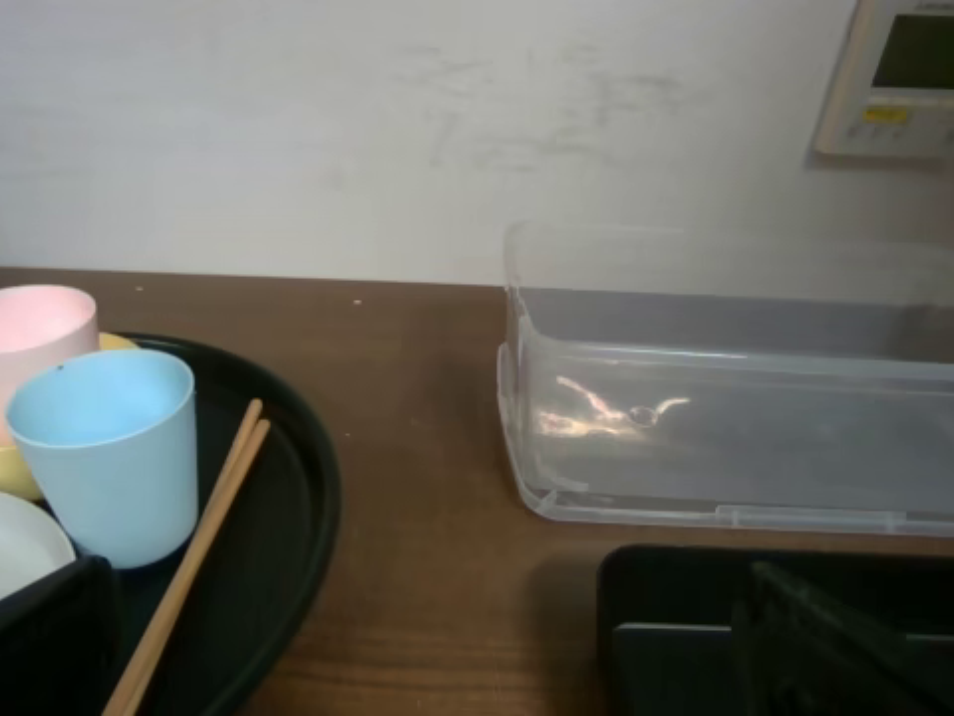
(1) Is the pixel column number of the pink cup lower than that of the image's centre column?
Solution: Yes.
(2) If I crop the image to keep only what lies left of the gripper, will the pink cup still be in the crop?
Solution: Yes.
